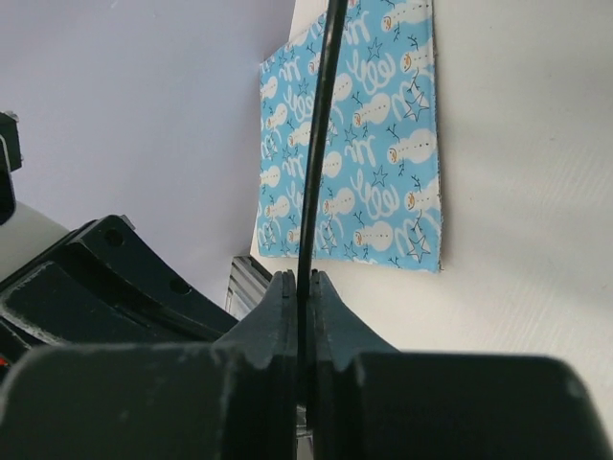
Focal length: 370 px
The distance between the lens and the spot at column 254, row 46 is 62 cm.
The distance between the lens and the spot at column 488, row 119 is 34 cm.
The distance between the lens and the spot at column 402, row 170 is 39 cm.
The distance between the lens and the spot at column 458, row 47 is 36 cm.
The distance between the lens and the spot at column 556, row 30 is 30 cm.
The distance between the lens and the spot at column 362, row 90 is 44 cm.
